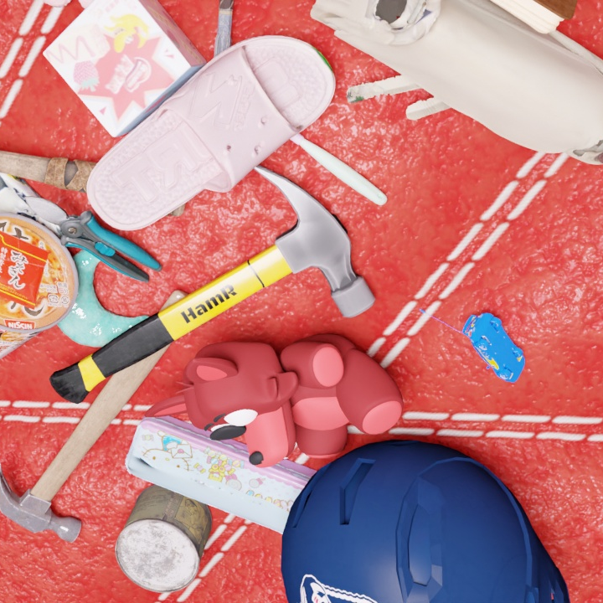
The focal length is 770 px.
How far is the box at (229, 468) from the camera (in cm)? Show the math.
Opposite edges: (132, 438), (294, 501)
True size across the view: about 18.3 cm
Size in the image = sqrt((294 - 132)^2 + (501 - 438)^2) = 174 px
Depth = focal length * true size / size in the image = 770 * 18.3 / 174 = 81.0 cm
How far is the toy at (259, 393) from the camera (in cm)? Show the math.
Opposite edges: (146, 414), (400, 393)
True size across the view: about 23.2 cm
Size in the image = sqrt((400 - 146)^2 + (414 - 393)^2) = 255 px
Depth = focal length * true size / size in the image = 770 * 23.2 / 255 = 70.1 cm
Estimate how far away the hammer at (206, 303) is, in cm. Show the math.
Opposite edges: (292, 182), (75, 402)
True size across the view: about 29.7 cm
Size in the image = sqrt((292 - 75)^2 + (402 - 182)^2) = 309 px
Depth = focal length * true size / size in the image = 770 * 29.7 / 309 = 74.0 cm
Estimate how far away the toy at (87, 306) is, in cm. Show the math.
Opposite edges: (73, 255), (133, 325)
True size across the view: about 9.4 cm
Size in the image = sqrt((133 - 73)^2 + (325 - 255)^2) = 92 px
Depth = focal length * true size / size in the image = 770 * 9.4 / 92 = 78.7 cm
